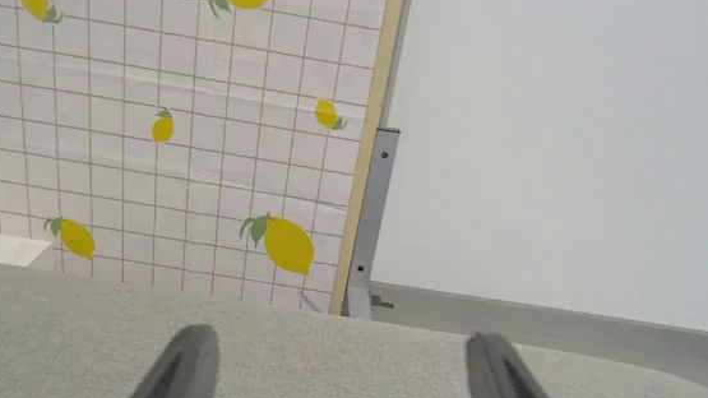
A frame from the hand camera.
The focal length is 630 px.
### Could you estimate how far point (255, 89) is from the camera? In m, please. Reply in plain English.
Point (255, 89) lies at roughly 0.912m from the camera.

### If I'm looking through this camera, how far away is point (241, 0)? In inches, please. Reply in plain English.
Relative to the camera, point (241, 0) sits at a depth of 34.4in.

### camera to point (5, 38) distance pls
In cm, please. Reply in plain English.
Along the camera's viewing axis, point (5, 38) is 88.3cm out.

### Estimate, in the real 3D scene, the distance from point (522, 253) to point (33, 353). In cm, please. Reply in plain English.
Measured in 3D, the distance from point (522, 253) to point (33, 353) is 94.0cm.

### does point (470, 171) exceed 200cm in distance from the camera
No.

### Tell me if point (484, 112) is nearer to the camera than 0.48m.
No.

